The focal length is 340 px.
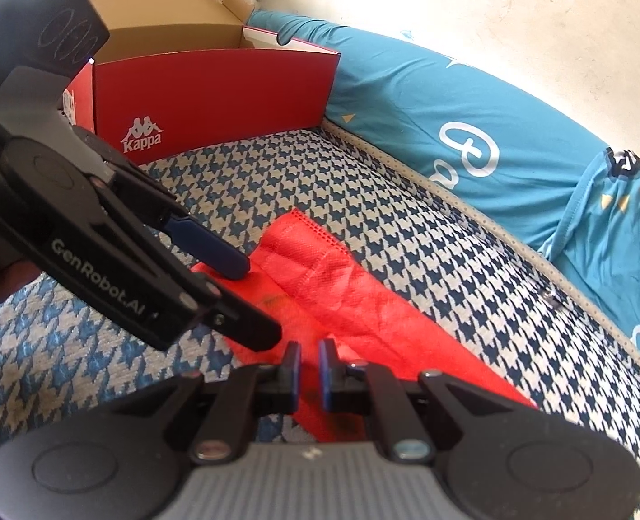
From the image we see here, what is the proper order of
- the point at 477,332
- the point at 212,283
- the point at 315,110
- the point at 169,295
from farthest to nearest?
1. the point at 315,110
2. the point at 477,332
3. the point at 212,283
4. the point at 169,295

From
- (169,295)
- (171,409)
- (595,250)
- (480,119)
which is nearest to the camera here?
(171,409)

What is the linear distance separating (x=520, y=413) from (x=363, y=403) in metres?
0.049

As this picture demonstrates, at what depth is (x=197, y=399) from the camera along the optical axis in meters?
0.076

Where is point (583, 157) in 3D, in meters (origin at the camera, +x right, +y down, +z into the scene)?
(0.285, -0.114, 0.268)

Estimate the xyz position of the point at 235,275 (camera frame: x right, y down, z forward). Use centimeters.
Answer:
(-5.2, 1.0, 20.4)

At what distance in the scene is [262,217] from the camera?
0.911 feet

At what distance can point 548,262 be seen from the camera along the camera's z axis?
290mm

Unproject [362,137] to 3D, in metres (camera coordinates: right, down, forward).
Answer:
(0.059, -0.169, 0.439)

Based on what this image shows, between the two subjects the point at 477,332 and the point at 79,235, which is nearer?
the point at 79,235

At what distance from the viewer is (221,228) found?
25.9 cm

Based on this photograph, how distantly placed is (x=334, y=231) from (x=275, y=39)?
1.264 feet

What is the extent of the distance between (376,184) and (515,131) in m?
0.180

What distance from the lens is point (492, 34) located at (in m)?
0.352

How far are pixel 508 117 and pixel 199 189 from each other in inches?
13.67

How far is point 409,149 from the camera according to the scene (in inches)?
15.75

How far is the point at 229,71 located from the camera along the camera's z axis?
0.998 ft

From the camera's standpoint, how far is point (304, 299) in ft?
0.643

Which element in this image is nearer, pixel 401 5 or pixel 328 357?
pixel 328 357

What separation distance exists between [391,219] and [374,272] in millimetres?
83

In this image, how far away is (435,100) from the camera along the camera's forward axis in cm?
37.4

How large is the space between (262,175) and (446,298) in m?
0.211

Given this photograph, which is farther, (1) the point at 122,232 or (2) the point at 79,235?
(1) the point at 122,232
